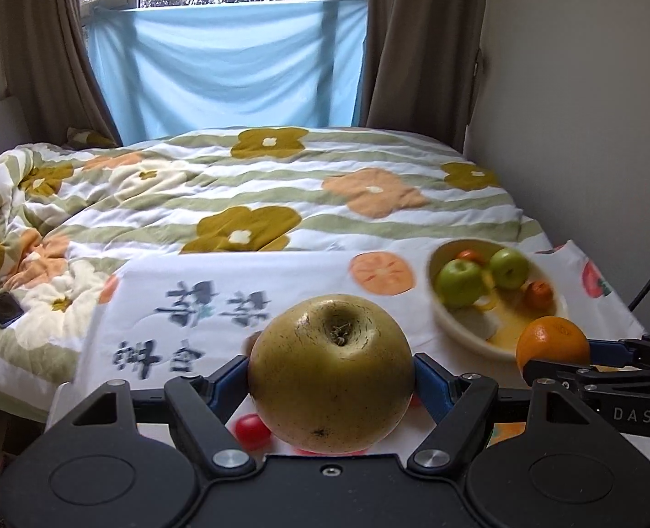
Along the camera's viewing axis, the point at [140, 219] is 32.3 in out.
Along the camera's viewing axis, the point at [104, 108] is 49.1 in out.
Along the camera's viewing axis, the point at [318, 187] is 37.0 in out.
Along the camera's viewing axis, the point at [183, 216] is 32.7 in out.
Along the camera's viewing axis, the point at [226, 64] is 51.8 in out.
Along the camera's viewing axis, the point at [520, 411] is 3.3 in out.
